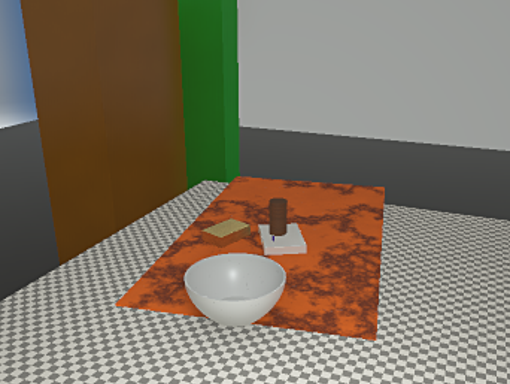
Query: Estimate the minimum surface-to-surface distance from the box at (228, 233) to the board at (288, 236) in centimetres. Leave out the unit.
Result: 1.7
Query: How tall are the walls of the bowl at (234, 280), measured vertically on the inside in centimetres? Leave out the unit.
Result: 5.2
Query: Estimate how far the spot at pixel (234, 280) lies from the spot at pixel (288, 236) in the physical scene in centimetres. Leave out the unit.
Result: 18.7
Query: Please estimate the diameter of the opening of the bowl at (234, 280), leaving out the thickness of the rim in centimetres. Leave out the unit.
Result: 12.6
